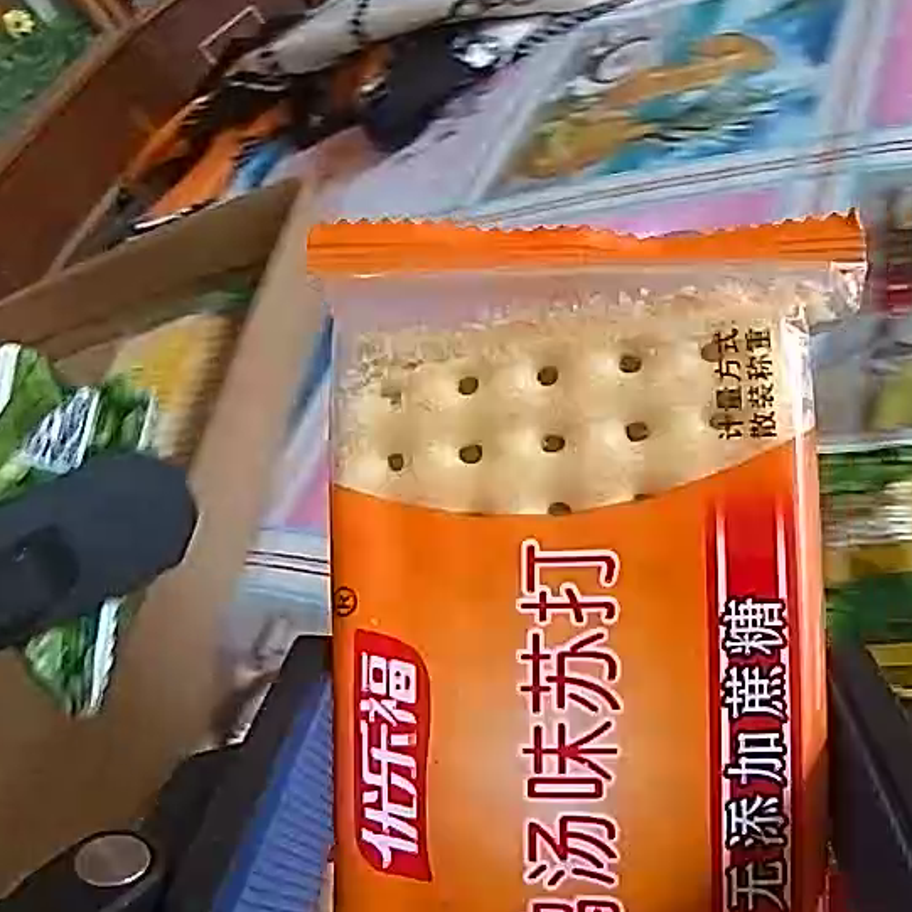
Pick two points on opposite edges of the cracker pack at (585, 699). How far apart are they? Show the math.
True span ≈ 5.2 cm
Edges: (337, 703), (823, 696)
Span in the image = √((823 − 337)² + (703 − 696)²) = 486 px
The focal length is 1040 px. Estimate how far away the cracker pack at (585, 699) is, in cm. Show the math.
Distance from the camera = focal length × true span ÷ span in the image = 1040 × 5.2 ÷ 486 = 11.1 cm
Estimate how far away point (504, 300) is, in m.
0.119
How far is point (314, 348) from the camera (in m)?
0.354
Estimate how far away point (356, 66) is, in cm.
49.3
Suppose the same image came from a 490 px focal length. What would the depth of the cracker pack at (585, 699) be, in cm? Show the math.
Distance from the camera = focal length × true span ÷ span in the image = 490 × 5.2 ÷ 486 = 5.2 cm
